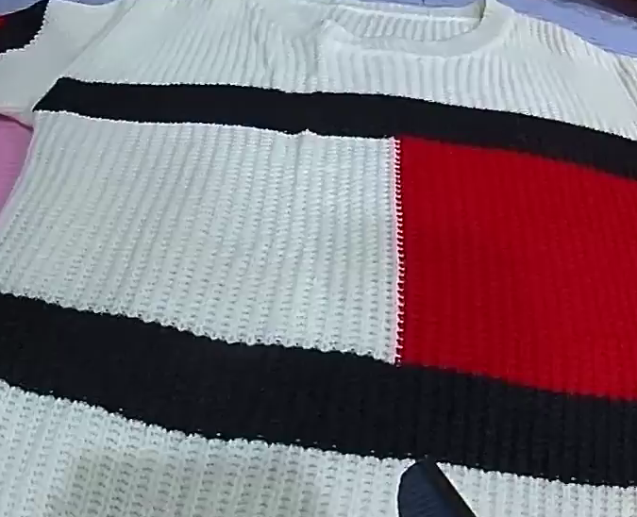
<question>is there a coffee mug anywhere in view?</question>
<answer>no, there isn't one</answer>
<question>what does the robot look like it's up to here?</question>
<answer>handling or folding clothing</answer>
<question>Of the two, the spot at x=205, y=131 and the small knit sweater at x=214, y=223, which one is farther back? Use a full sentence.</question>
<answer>Depth comparison of the spot at x=205, y=131 and the small knit sweater at x=214, y=223: the farther is the spot at x=205, y=131.</answer>
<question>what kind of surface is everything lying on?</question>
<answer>it's a flat surface with a pale bluish-purple covering showing at the top.</answer>
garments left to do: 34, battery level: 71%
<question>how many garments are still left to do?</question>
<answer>there are 34 garments left to do.</answer>
